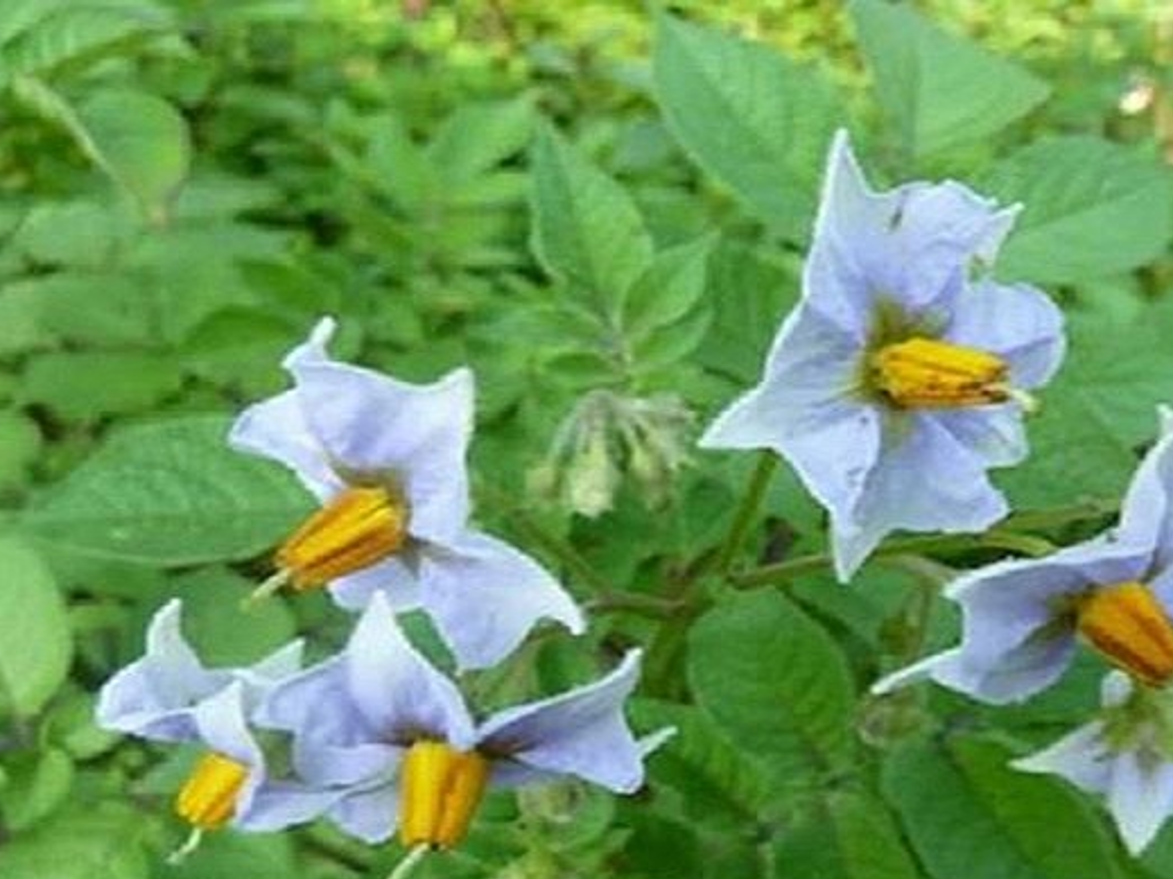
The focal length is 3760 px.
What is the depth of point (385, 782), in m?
0.293
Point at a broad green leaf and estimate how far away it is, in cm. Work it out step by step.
Pixel: (170, 498)
Endpoints: (30, 507), (303, 493)
Size in the image = √((303 − 30)² + (507 − 493)²) = 273 px
Physical size ≈ 2.4 cm
Depth = focal length × physical size / size in the image = 3760 × 2.4 / 273 = 33.1 cm
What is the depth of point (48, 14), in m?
0.388
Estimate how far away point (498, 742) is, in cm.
28.8
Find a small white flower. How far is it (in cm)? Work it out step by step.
Pixel: (398, 505)
Endpoints: (285, 360), (516, 645)
Size in the image = √((516 − 285)² + (645 − 360)²) = 367 px
Physical size ≈ 2.8 cm
Depth = focal length × physical size / size in the image = 3760 × 2.8 / 367 = 28.7 cm
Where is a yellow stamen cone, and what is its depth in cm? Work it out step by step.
Pixel: (941, 376)
Endpoints: (871, 367), (1024, 394)
Size in the image = √((1024 − 871)² + (394 − 367)²) = 155 px
Physical size ≈ 1.2 cm
Depth = focal length × physical size / size in the image = 3760 × 1.2 / 155 = 29.1 cm
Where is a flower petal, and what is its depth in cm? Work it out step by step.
Pixel: (575, 733)
Endpoints: (480, 740), (629, 728)
Size in the image = √((629 − 480)² + (740 − 728)²) = 149 px
Physical size ≈ 1.1 cm
Depth = focal length × physical size / size in the image = 3760 × 1.1 / 149 = 27.8 cm
